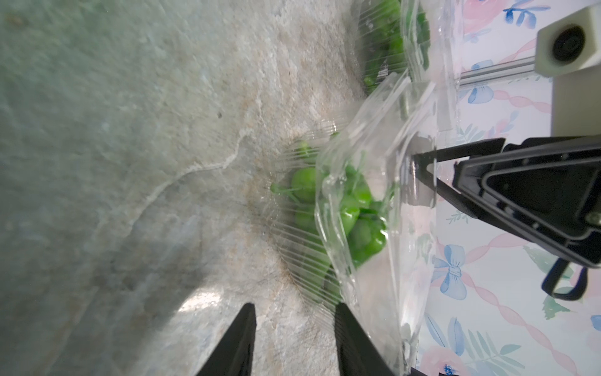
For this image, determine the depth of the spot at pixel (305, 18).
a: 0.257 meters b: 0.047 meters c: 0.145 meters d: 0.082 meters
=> c
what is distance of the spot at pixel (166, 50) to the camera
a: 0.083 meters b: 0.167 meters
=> a
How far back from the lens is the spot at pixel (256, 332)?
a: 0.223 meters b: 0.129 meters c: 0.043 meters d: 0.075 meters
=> b
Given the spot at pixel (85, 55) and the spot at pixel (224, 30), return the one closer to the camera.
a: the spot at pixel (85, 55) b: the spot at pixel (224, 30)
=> a
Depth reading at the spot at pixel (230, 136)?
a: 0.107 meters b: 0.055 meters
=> a
